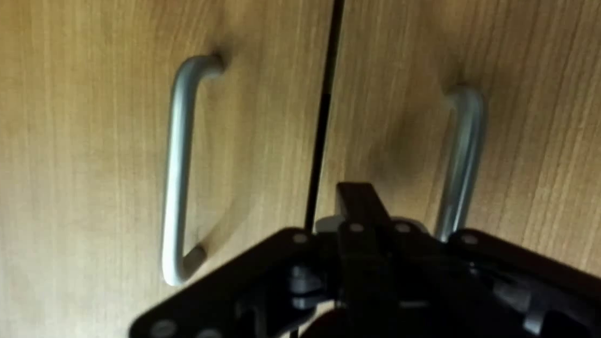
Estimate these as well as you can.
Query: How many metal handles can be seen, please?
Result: Two handles
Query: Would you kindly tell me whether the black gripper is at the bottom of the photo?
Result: Yes, the black gripper is at the bottom of the photo.
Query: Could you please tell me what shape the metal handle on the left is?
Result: A long, narrow U shape
Query: Please determine how far apart pixel (486, 153) and the cabinet doors at (70, 151) are. A rough figure will do.
Result: 20 centimetres
Query: What distance separates pixel (116, 118) from the camera? A rough figure will do.
Result: 19 centimetres
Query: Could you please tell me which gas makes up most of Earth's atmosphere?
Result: Nitrogen
